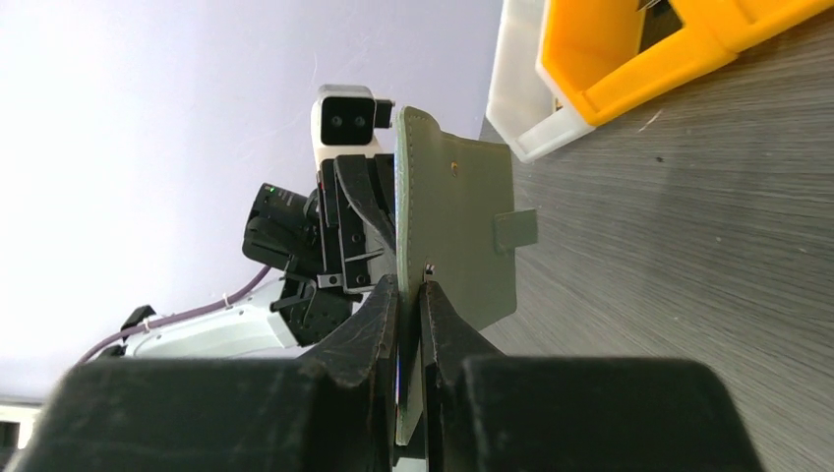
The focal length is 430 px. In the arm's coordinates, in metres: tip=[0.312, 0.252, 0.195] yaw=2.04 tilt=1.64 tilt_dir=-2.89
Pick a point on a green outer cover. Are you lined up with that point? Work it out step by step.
Green outer cover: pixel (452, 225)
Going straight down, the gripper lands at: (808, 376)
Error right in the picture ≈ 0.008 m, after correcting for the viewing angle (in raw pixels, the point is left of the landing spot)
Error up in the picture ≈ 0.031 m
Picture right, in the arm's axes = (cos(yaw), sin(yaw)) = (cos(2.04), sin(2.04)) = (-0.452, 0.892)
Picture up, in the arm's axes = (-sin(yaw), cos(yaw)) = (-0.892, -0.452)
Move = error right × picture right + error up × picture up = 0.008 × (-0.452, 0.892) + 0.031 × (-0.892, -0.452) = (-0.031, -0.007) m
Goal = tip + move = (0.312, 0.252) + (-0.031, -0.007) = (0.281, 0.245) m
Length of the move = √((-0.031)² + (-0.007)²) = 0.032 m
Lined up (within 0.02 m)? 0.032 ≥ 0.02, so no
